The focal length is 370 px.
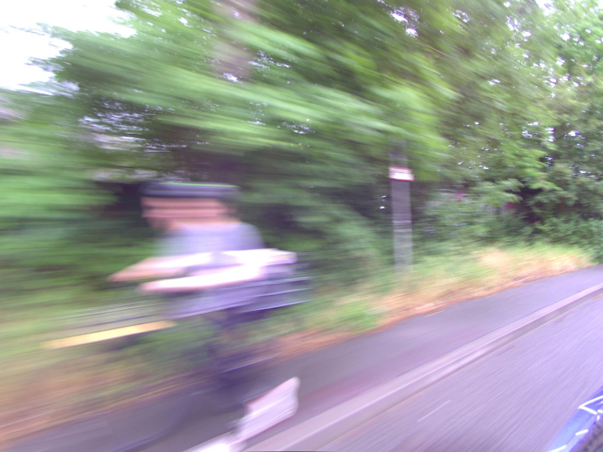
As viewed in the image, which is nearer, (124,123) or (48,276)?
(48,276)

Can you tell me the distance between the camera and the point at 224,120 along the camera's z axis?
11.3 ft

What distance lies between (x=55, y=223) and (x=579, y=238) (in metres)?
15.7

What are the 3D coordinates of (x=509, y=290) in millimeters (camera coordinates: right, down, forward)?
(4110, 1235, 7533)

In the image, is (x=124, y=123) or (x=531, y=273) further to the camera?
(x=531, y=273)

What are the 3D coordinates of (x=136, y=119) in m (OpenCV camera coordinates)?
(-2.24, -1.38, 4.99)

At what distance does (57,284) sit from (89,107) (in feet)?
6.19

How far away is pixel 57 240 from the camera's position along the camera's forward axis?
428cm

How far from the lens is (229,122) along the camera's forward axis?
3507 mm

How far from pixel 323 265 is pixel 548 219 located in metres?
12.1

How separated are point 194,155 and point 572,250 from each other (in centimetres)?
1200

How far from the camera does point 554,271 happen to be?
10165 mm

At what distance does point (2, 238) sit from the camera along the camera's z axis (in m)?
4.64

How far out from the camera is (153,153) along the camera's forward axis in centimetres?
510

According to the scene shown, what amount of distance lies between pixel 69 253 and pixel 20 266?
0.53 meters

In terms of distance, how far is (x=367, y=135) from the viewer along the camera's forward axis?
477 centimetres

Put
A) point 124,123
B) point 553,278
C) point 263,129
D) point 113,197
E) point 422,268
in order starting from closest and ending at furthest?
point 263,129 → point 124,123 → point 113,197 → point 422,268 → point 553,278

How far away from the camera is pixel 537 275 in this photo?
9.50 meters

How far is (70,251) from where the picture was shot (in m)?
4.11

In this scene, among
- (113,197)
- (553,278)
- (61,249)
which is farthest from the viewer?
(553,278)

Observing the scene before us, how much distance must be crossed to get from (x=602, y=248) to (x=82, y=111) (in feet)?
50.6

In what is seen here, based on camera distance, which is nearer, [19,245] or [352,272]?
[19,245]

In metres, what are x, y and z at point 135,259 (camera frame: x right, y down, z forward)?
(-1.92, 0.37, 4.27)
